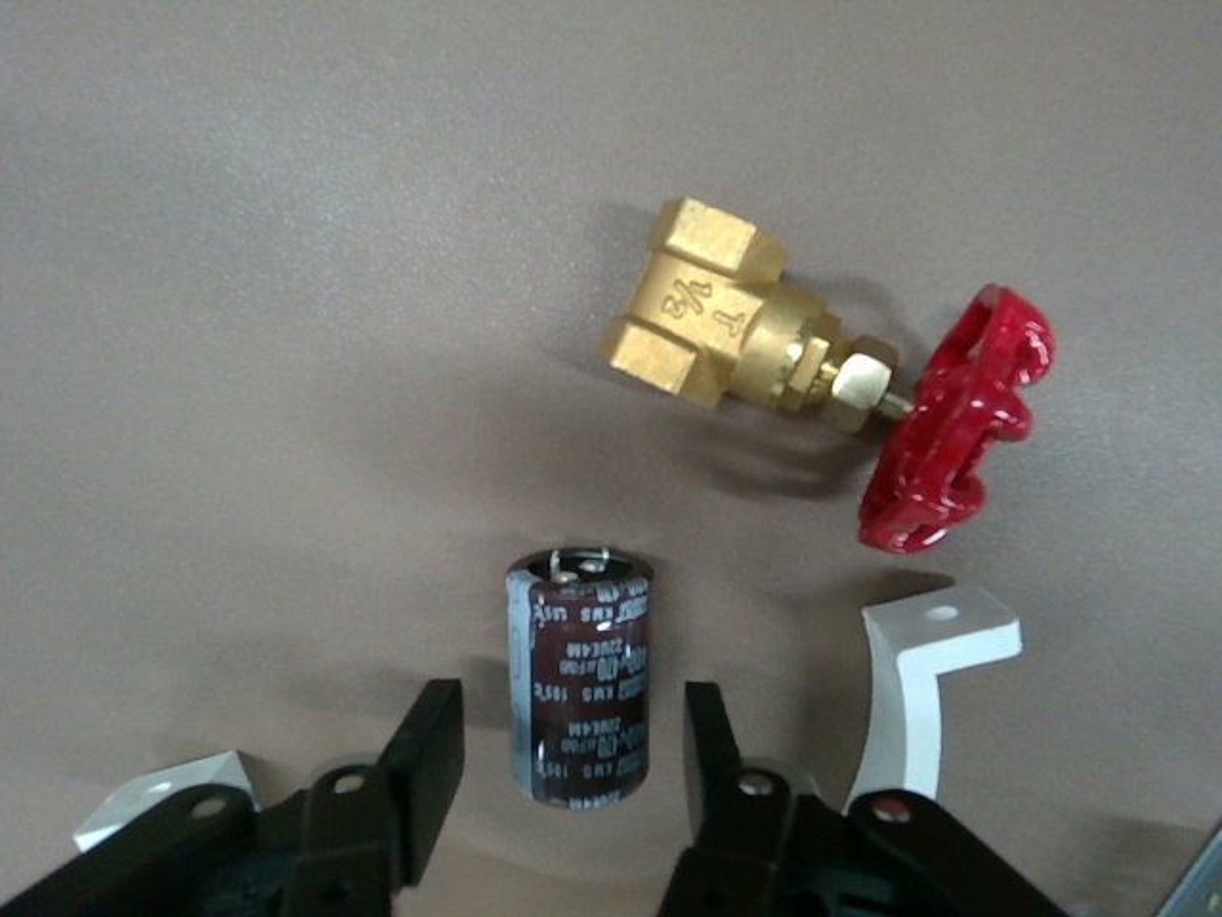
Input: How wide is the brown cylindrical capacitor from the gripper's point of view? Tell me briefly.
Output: I'd say 27 millimetres.
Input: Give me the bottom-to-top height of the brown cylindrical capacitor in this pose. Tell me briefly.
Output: Its top is 27 millimetres up.
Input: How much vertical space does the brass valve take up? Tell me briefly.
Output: It stands 27 millimetres high.
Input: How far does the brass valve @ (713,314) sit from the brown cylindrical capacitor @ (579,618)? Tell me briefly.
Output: Estimated: 62 millimetres.
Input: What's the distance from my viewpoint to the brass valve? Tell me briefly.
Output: It's roughly 137 millimetres from the lens.
